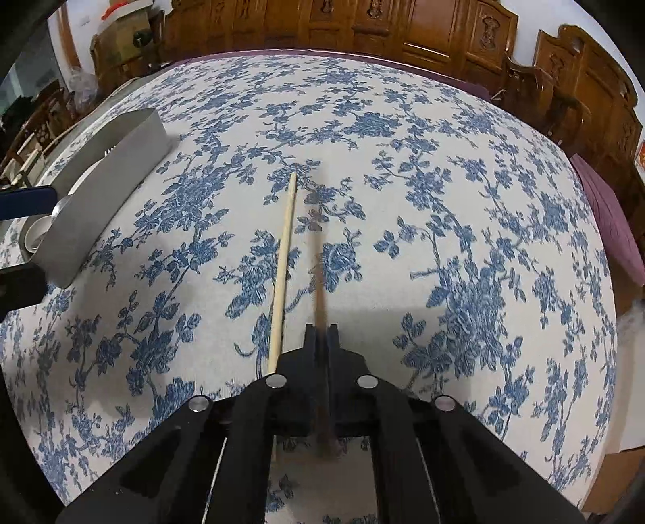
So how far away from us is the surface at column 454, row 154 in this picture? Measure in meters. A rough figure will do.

~0.21 m

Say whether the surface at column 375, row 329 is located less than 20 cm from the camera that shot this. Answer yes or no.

yes

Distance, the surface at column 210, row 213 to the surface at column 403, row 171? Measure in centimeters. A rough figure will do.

~16 cm

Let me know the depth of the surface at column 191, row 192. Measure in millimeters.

~183 mm

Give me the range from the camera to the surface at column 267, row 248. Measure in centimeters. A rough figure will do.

~16 cm

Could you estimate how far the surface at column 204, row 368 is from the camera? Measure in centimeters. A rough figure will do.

~12 cm

